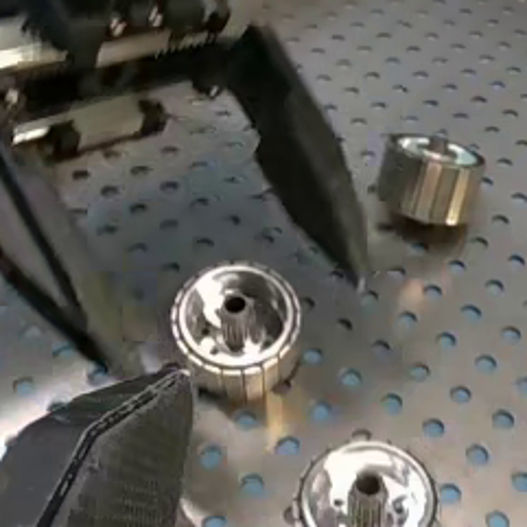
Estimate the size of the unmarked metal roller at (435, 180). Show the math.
True size ≈ 3.5 cm
Opposite edges: (381, 169), (477, 189)
Apparent size = √((477 - 381)² + (189 - 169)²) = 98 px
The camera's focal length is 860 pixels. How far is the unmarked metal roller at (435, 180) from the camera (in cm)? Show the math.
Distance = focal length · true size / apparent size = 860 · 3.5 / 98 = 30.7 cm
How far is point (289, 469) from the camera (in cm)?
23.8
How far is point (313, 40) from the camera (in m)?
0.388
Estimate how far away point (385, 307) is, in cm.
28.4
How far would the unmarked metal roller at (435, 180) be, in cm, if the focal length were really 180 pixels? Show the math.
Distance = focal length · true size / apparent size = 180 · 3.5 / 98 = 6.4 cm
